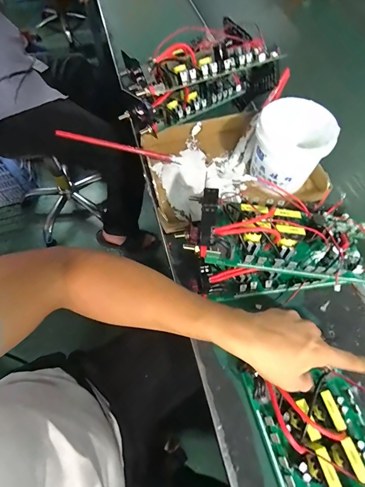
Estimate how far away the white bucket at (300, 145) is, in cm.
49.2
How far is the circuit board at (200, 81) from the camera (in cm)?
55.1
